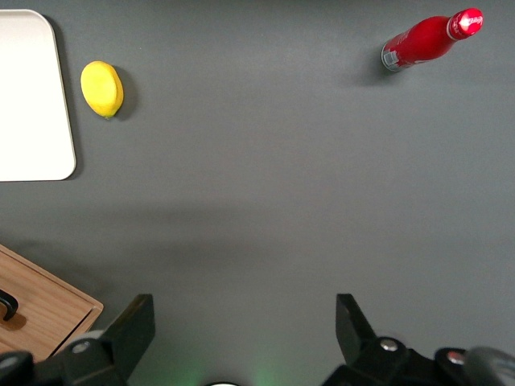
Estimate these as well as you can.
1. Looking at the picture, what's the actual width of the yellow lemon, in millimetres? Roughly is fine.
60
